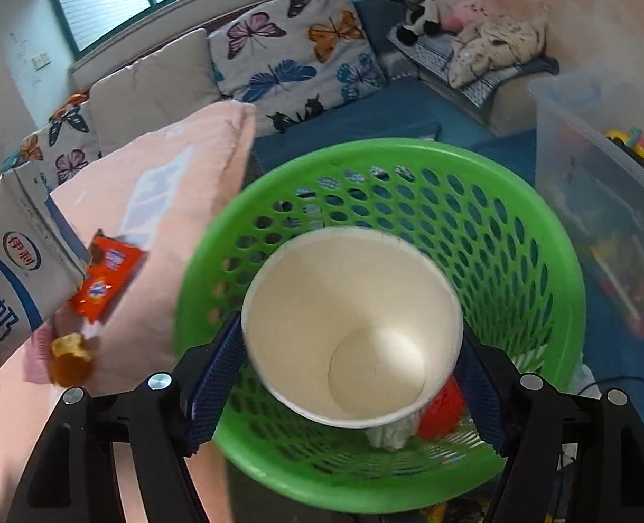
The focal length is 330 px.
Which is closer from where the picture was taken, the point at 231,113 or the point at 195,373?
the point at 195,373

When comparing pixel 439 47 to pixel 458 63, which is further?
pixel 439 47

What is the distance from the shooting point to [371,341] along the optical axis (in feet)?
0.421

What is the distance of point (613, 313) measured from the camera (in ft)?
1.154

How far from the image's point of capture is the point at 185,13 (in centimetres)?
133.4

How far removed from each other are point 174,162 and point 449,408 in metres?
0.437

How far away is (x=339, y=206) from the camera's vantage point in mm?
306

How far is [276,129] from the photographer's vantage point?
104.7 centimetres

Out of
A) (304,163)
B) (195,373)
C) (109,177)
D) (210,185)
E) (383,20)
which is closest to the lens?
(195,373)

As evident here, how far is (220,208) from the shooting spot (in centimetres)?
30.1

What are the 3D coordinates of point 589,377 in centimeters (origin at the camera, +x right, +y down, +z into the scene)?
(36.4, 17.5, 31.9)

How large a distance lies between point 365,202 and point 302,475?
0.786 ft

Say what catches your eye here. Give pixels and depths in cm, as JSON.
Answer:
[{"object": "paper cup", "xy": [354, 306], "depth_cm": 12.6}, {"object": "green basket", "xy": [543, 229], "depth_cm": 18.3}]

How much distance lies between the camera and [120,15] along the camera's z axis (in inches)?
52.29

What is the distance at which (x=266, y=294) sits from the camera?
11.7 centimetres

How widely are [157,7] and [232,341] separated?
2.209m

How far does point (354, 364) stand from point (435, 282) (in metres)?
0.048

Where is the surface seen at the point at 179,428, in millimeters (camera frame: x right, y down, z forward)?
(-34, 41, 66)
